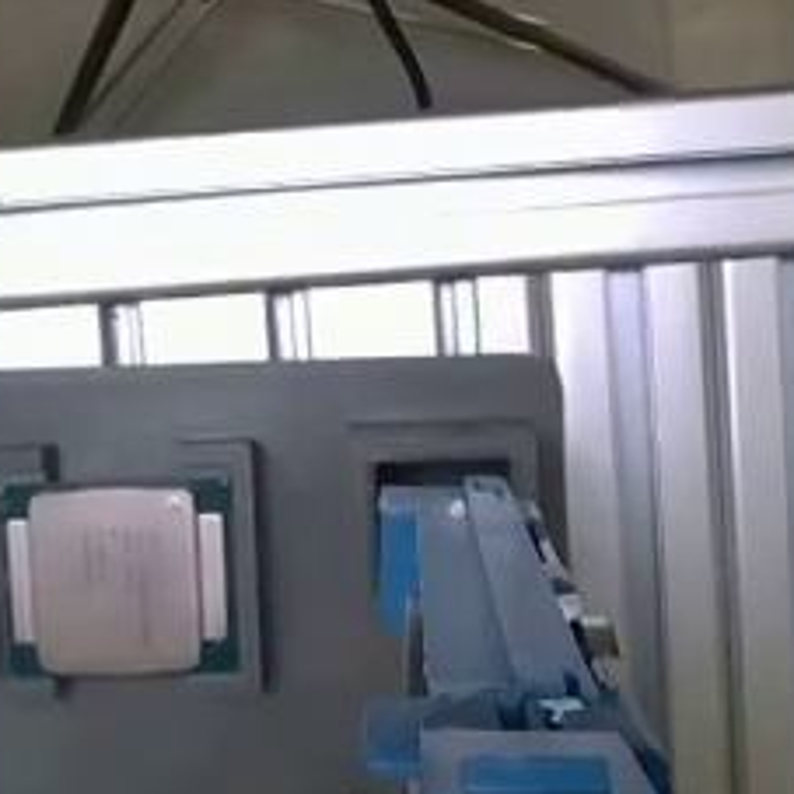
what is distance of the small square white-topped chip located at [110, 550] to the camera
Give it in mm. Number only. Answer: 308
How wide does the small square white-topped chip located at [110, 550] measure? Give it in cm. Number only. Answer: 3.9
